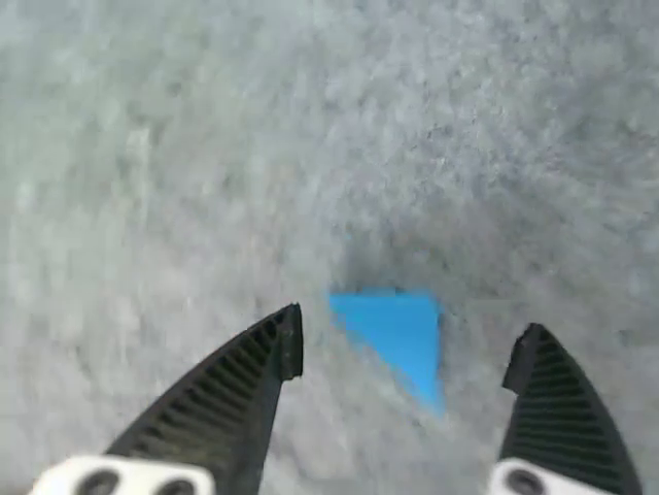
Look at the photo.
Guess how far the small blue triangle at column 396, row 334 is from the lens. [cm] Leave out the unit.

15.2

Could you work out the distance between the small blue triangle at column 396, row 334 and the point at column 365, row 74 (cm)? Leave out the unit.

8.1

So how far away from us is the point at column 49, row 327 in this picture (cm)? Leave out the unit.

14.9

